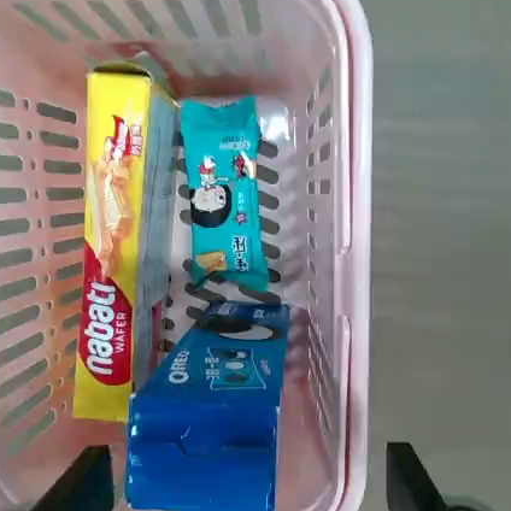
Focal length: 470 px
**Question:** If a point cloud filter discards everything nearer than a cutoff distance, which of the teal packet near (219, 135) or the blue packet near (206, 412) could survive while the other is cut?
**Answer:** the teal packet

**Question:** Towing the blue packet near (206, 412) and the teal packet near (219, 135) away from the lens together, is the teal packet near (219, 135) the trailing one?
**Answer:** no

